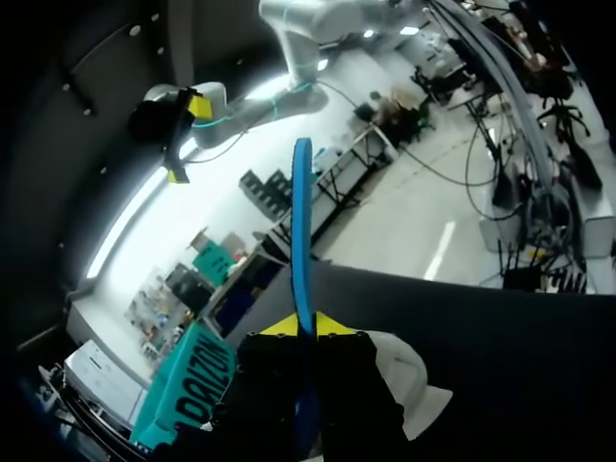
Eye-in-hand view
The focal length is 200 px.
How far away from the viewer does the point at [442, 206] sit? (Unit: m) Roughly is fine. Leave out the unit.
Answer:
1.5
How far away from the viewer does the point at [323, 70] sit? (Unit: m) Roughly is fine. Leave out the unit.
Answer:
3.4
How far away from the viewer does the point at [267, 191] sit? (Unit: m) Roughly is fine. Leave out the unit.
Answer:
2.6
How far away from the viewer does the point at [328, 67] sit? (Unit: m) Roughly is fine. Leave out the unit.
Answer:
3.4
How far away from the viewer does the point at [232, 273] sit? (Unit: m) Roughly is fine. Leave out the unit.
Answer:
2.3
